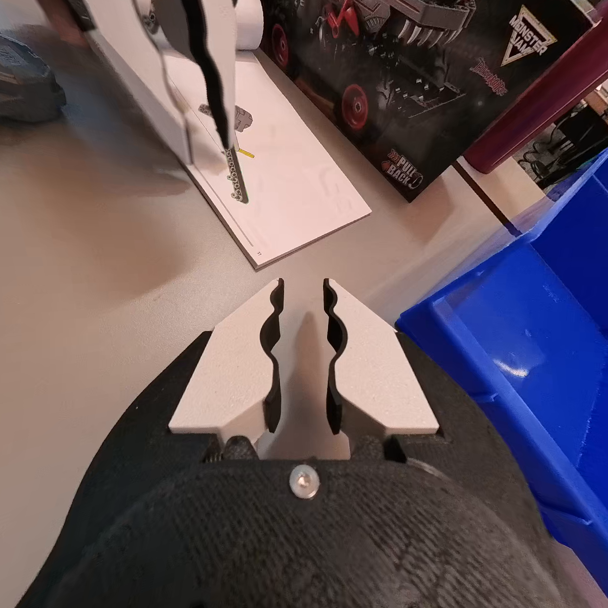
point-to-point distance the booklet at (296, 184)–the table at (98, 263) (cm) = 15
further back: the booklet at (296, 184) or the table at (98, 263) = booklet
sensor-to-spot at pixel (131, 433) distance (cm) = 6
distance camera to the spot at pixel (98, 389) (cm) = 12
